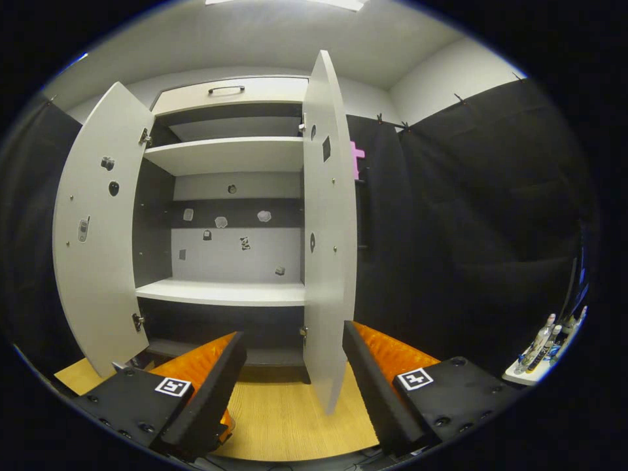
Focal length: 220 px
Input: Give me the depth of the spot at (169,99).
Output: Around 41.3 cm.
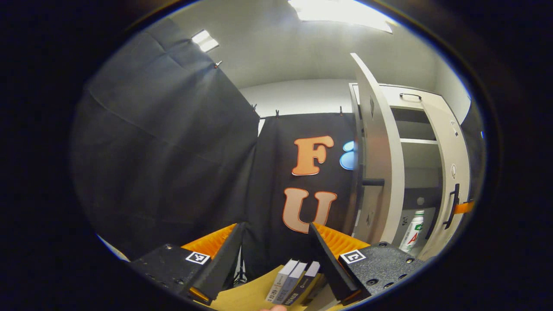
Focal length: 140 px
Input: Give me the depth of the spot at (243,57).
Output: Around 121.0 cm.
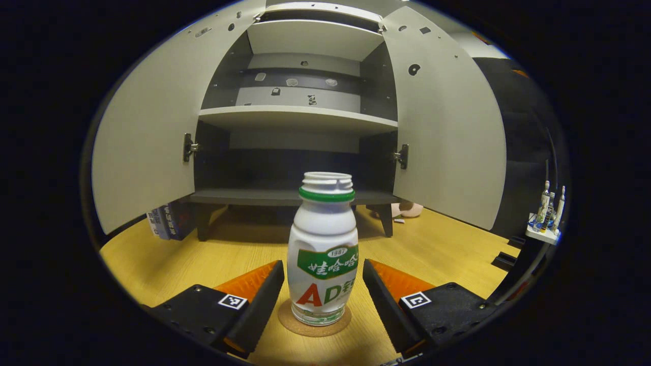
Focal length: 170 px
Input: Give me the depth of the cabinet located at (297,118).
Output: Around 32.4 cm.
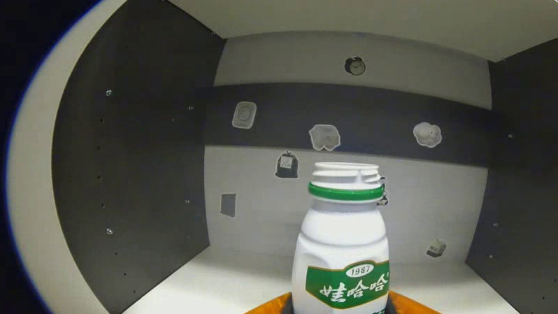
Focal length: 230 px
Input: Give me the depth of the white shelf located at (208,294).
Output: Around 23.7 cm.
